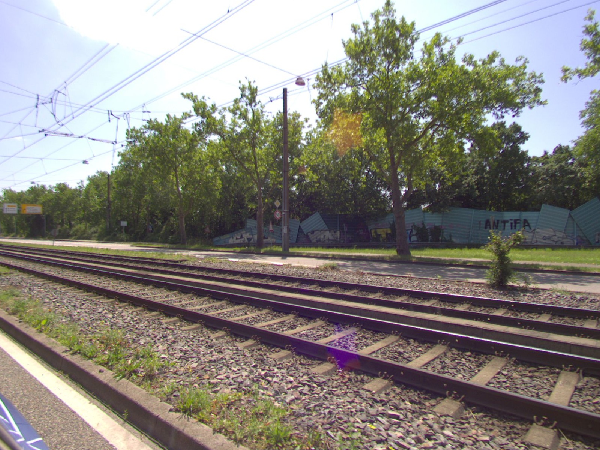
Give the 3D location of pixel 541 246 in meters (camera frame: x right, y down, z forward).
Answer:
(25.61, 2.20, 39.65)

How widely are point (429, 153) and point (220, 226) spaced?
123 feet

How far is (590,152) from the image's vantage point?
38894 mm

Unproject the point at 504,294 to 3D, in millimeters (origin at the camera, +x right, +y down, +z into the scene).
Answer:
(4698, 1554, 8622)

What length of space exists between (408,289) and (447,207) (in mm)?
35267

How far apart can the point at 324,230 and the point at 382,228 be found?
7.02 m

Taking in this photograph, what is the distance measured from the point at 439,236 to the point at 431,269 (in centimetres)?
2702

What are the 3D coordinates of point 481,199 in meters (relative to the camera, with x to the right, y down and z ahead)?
(21.39, -2.89, 44.07)

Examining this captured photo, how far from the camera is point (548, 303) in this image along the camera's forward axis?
777cm

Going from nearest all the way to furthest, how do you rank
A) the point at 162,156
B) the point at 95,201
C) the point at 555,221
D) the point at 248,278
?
the point at 248,278
the point at 162,156
the point at 555,221
the point at 95,201

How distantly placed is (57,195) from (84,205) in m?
12.0

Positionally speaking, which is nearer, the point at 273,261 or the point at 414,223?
the point at 273,261

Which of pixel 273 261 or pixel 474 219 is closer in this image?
pixel 273 261

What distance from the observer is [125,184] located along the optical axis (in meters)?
64.9

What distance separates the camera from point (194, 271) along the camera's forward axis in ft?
47.3

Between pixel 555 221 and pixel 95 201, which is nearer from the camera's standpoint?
pixel 555 221

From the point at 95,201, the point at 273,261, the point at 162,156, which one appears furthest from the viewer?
the point at 95,201

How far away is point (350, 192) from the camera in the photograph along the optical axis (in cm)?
4290

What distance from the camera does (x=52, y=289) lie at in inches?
398

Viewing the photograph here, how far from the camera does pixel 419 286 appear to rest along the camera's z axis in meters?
10.1

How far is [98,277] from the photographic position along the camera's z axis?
12.9 m

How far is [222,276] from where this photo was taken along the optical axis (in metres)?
13.2

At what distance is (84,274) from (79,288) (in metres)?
4.48
